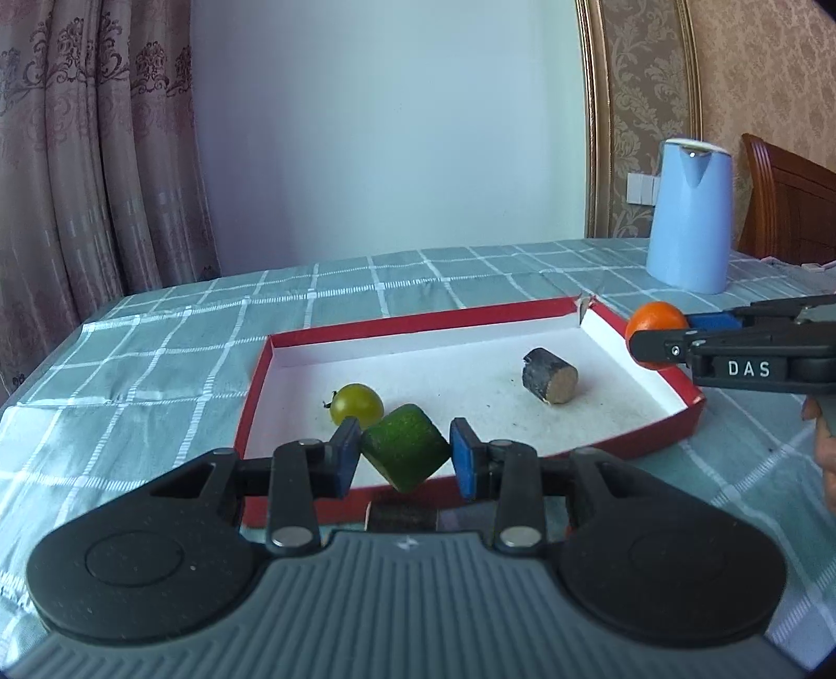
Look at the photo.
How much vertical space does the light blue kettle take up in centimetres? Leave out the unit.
21.3
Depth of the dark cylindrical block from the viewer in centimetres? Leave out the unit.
26.7
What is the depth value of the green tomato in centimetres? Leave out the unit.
25.5
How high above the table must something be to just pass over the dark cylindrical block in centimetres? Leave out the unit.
3.4
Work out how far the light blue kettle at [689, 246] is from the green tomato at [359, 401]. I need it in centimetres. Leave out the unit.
53.7
